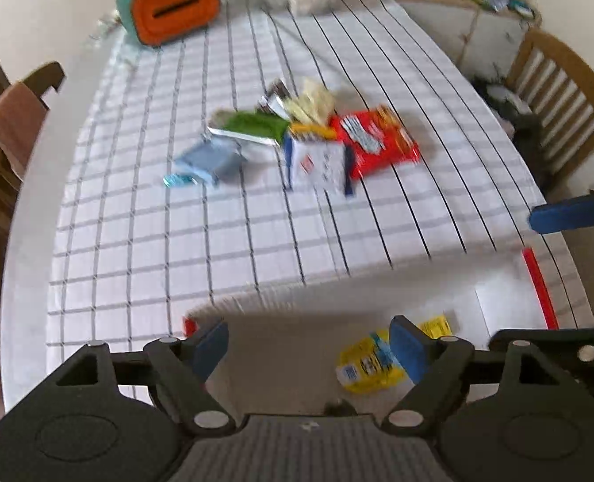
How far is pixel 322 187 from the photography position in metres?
0.382

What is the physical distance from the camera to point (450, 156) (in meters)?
0.410

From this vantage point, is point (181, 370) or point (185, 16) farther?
point (185, 16)

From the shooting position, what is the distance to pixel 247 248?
34.7 cm

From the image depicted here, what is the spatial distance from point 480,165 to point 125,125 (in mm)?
525

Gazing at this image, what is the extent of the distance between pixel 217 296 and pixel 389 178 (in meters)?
0.243

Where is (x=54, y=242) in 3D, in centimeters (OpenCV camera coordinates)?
(-31.6, 0.2, 34.7)

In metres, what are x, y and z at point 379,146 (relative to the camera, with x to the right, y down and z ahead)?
(0.099, -0.114, 0.380)

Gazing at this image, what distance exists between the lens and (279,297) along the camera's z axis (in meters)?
0.221

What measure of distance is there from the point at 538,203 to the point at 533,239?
0.067m

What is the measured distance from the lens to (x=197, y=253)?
0.343 meters

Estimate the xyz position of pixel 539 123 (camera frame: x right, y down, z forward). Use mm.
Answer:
(820, -407, 852)

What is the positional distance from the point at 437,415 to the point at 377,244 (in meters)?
0.299

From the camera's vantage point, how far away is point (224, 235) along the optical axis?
1.161 feet

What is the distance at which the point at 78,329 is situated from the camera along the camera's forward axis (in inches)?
11.78

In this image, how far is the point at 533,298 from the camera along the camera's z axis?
22.4 centimetres

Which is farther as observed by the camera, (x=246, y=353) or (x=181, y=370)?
(x=246, y=353)

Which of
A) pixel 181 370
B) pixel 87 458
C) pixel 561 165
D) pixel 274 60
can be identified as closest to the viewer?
pixel 87 458

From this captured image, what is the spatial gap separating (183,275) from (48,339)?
190 mm

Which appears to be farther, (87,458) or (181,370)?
(181,370)

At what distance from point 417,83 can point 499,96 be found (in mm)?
639

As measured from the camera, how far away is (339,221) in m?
0.363

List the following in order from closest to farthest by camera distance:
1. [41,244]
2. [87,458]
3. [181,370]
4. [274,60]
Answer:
1. [87,458]
2. [181,370]
3. [41,244]
4. [274,60]
